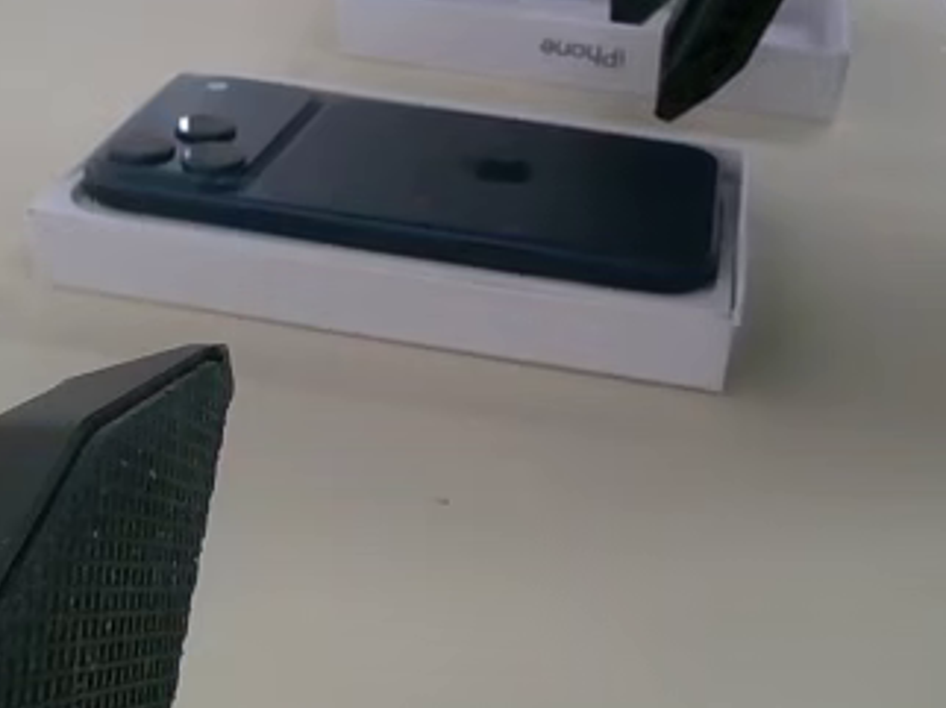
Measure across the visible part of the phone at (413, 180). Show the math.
Real size ≈ 15.5 cm
Edge pixels: (112, 135), (722, 227)
Size in the image = √((722 - 112)² + (227 - 135)²) = 617 px
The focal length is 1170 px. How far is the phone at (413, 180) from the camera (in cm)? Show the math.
Depth = focal length · real size / size in the image = 1170 · 15.5 / 617 = 29.4 cm
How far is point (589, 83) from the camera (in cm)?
40.5
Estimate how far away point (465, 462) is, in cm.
24.6
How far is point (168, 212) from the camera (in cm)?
27.9
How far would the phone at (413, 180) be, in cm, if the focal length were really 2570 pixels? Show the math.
Depth = focal length · real size / size in the image = 2570 · 15.5 / 617 = 64.6 cm
